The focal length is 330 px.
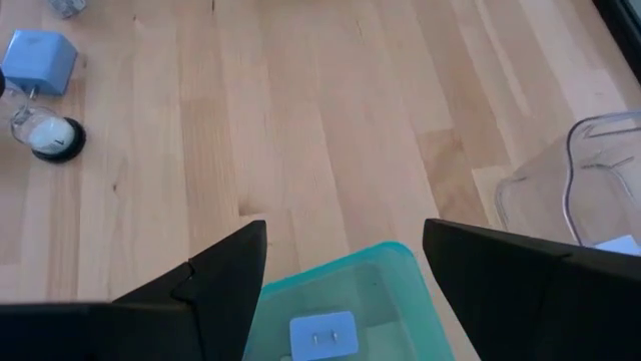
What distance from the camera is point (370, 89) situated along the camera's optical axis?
35.6cm

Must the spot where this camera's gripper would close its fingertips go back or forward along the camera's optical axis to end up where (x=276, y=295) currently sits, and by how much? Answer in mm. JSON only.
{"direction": "forward", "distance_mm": 175}

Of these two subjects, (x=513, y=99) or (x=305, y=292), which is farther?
(x=513, y=99)

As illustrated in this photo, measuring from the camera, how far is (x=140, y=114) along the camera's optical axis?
32.9cm

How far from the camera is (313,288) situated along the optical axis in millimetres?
288

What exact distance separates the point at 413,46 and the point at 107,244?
0.38 meters

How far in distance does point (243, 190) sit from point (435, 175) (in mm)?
191

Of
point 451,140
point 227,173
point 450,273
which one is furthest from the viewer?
point 451,140

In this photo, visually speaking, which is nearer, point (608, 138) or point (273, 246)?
point (273, 246)

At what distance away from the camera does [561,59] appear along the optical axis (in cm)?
38.8

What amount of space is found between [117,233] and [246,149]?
13.8 cm

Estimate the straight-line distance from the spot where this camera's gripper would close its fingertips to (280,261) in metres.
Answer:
0.20

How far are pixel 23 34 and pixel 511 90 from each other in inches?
20.27

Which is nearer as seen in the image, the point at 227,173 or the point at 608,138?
the point at 227,173

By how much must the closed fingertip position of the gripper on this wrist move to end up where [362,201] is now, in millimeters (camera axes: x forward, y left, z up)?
(207, -31, -2)

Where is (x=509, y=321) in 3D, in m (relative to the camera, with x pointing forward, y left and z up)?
(0.067, -0.039, -0.029)

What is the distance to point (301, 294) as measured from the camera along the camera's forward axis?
11.24 inches

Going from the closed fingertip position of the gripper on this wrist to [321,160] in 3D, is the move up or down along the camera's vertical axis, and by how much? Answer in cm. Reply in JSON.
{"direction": "up", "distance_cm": 3.7}

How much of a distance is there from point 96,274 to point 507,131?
1.394ft

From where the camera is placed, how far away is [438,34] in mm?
388

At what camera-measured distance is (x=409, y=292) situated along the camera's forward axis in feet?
0.96

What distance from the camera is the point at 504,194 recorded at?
328 mm

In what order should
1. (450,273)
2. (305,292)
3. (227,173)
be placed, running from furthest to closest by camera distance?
(227,173) → (305,292) → (450,273)

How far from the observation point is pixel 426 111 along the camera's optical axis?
1.156 feet

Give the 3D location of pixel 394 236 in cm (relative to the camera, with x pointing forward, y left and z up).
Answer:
(30.8, -7.0, -5.3)

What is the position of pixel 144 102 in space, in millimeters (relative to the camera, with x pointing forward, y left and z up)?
(333, 180, 79)

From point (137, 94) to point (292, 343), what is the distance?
0.29 meters
